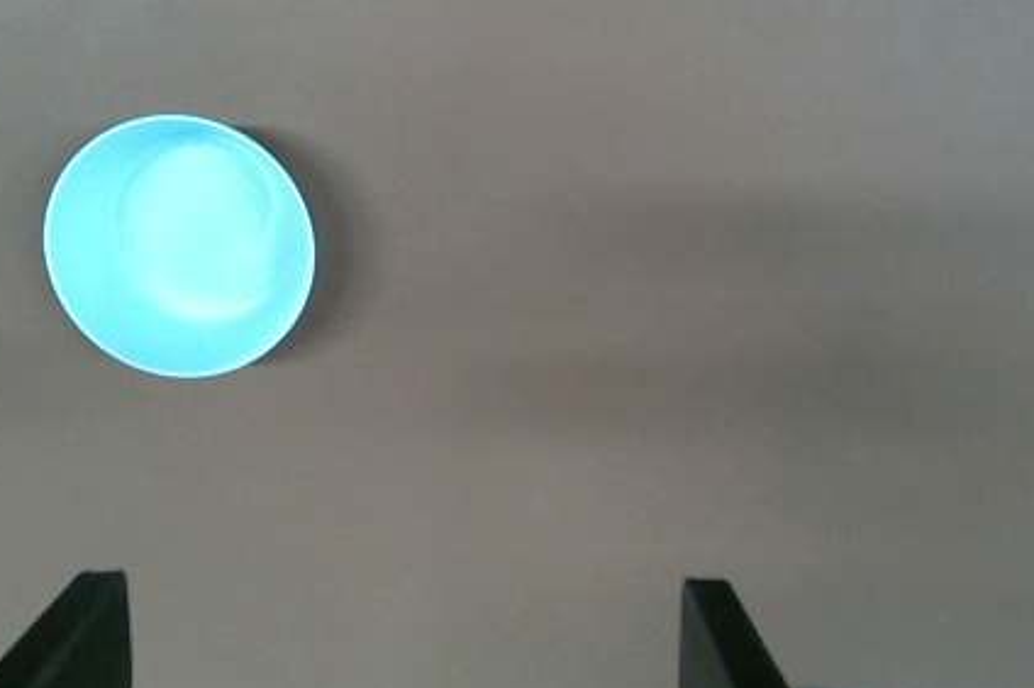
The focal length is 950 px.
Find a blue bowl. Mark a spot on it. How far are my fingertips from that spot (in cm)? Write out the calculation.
Where the fingertips would meet: pixel (414, 598), depth: about 16.4 cm
Blue bowl: pixel (174, 228), depth: about 45.7 cm
Forward = object depth - fingertip depth = 45.7 - 16.4 = 29.3 cm
Right of the fingertips: about -13.6 cm
Down from the fingertips: about -7.3 cm
Distance = sqrt(forward^2 + right^2 + down^2) = sqrt(29.3^2 + (-13.6)^2 + (-7.3)^2) = 33.1 cm
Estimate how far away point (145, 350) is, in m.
0.445
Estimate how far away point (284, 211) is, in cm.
45.1
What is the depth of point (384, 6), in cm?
43.9
